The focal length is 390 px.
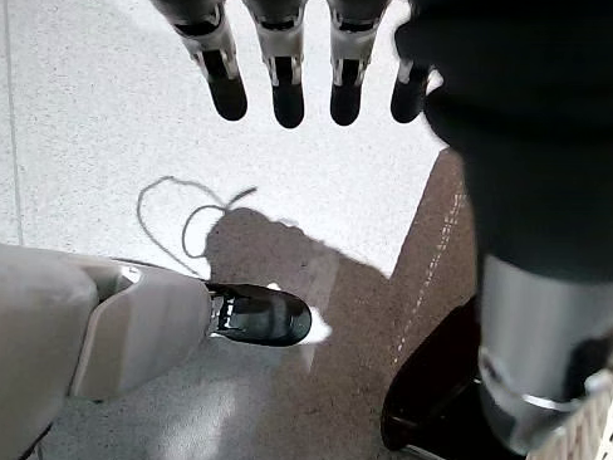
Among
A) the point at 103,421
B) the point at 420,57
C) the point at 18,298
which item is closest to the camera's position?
the point at 420,57

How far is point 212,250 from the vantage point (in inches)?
20.01

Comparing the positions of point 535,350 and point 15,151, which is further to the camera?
point 15,151

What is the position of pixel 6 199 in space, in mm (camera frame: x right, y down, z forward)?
(-365, -38, 474)

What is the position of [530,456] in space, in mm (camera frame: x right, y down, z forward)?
(111, 112, 199)

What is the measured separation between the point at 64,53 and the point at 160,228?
0.863 feet

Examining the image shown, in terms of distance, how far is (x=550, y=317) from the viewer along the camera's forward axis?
0.241ft

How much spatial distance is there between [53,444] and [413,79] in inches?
21.65

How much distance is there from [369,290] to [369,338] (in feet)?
0.202

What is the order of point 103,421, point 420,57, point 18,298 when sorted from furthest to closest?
point 103,421
point 18,298
point 420,57

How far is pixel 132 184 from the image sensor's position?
1.650 feet

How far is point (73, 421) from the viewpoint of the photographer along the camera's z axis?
46.3 centimetres

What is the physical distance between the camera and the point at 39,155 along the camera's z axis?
487mm

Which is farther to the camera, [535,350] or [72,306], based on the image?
[72,306]

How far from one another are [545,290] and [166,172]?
50.3 cm

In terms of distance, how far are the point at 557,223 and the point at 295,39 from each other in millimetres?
130

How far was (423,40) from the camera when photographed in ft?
0.206

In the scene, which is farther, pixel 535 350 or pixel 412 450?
pixel 412 450

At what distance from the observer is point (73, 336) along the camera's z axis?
158 millimetres

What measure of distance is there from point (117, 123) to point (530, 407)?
54.4cm

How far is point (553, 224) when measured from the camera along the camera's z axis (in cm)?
6.3

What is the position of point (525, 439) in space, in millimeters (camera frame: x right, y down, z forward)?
(54, 51, 98)

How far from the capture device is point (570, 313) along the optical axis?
0.236 feet
